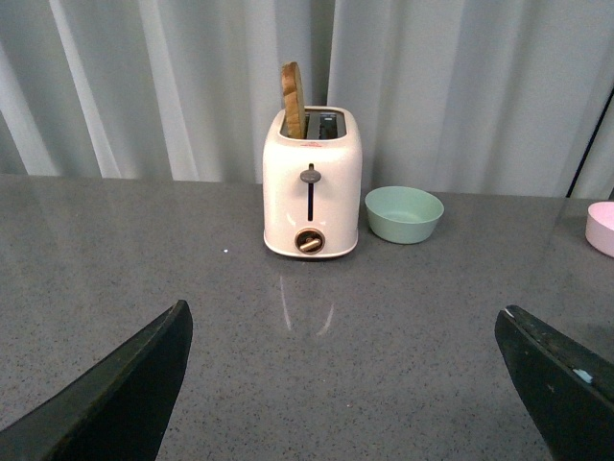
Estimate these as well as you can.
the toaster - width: 4.8 inches
